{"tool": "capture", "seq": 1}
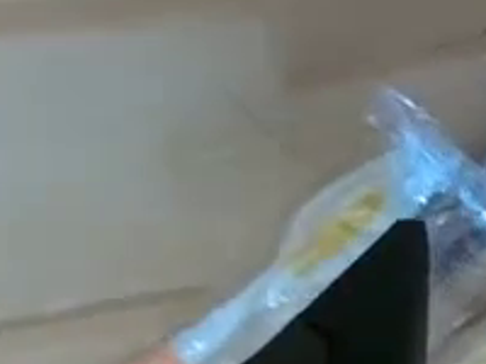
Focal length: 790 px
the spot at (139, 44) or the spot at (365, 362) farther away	spot at (139, 44)
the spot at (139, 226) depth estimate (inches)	6.1
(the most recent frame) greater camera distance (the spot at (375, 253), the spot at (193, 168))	spot at (193, 168)
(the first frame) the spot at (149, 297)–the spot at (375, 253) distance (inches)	3.2
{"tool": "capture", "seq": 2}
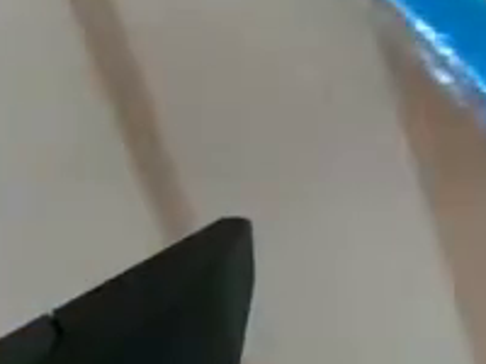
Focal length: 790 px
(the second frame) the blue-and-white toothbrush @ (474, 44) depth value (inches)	4.2
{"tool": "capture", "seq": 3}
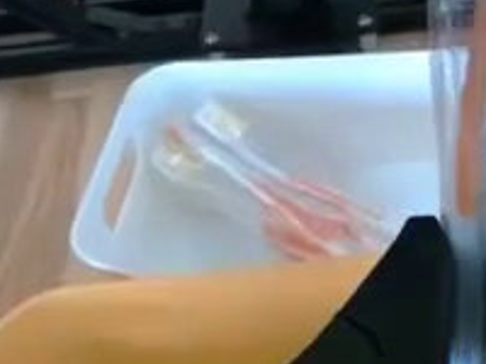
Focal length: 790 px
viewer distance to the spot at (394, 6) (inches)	22.0
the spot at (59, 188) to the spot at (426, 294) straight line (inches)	18.0
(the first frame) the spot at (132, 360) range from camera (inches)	6.8
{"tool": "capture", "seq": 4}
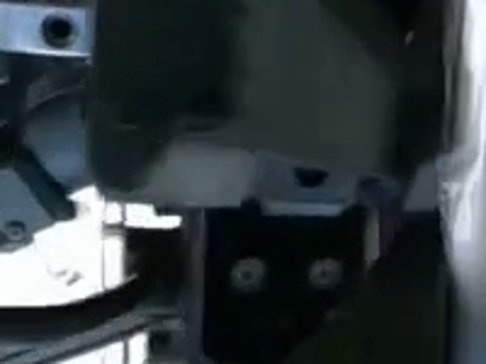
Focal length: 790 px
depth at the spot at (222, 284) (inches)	7.4
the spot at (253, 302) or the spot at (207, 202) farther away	spot at (253, 302)
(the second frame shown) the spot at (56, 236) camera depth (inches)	5.4
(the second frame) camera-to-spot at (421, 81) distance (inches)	4.6
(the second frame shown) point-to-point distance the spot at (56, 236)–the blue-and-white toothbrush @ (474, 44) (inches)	2.9
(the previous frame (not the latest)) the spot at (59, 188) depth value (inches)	20.4
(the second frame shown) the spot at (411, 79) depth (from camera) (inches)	4.6
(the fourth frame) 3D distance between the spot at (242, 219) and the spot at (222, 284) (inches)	0.6
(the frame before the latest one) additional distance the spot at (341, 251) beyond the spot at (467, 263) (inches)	12.8
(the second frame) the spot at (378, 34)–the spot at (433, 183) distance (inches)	1.0
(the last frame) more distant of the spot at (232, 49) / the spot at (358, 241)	spot at (358, 241)
